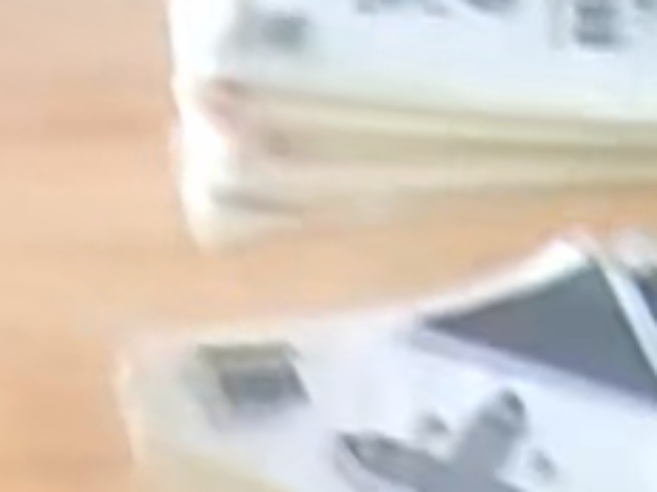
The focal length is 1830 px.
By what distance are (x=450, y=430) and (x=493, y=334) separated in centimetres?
5.0

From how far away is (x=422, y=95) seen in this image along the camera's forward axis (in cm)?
79.9

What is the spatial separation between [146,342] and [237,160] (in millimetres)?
121

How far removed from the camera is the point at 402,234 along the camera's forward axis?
0.78m

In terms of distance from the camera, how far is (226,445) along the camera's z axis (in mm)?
686

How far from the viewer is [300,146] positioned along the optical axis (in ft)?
2.61

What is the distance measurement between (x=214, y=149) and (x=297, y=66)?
0.05 meters

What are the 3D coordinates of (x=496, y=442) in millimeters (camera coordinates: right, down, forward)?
(64, 75, 693)

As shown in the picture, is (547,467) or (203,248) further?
(203,248)

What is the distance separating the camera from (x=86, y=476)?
0.72 meters

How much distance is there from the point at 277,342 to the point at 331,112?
0.401 ft

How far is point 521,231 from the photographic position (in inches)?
30.41

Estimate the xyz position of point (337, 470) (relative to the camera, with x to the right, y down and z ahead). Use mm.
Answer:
(3, 84, 684)

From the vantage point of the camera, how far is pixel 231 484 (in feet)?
1.84

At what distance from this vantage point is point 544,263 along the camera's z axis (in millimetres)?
739

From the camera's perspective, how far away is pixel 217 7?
33.38 inches

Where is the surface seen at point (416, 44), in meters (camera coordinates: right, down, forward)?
(0.039, -0.090, 0.819)

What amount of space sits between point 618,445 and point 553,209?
0.13 m

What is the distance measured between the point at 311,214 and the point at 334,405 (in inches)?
4.50

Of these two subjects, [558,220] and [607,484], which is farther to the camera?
[558,220]

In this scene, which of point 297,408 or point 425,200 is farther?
point 425,200
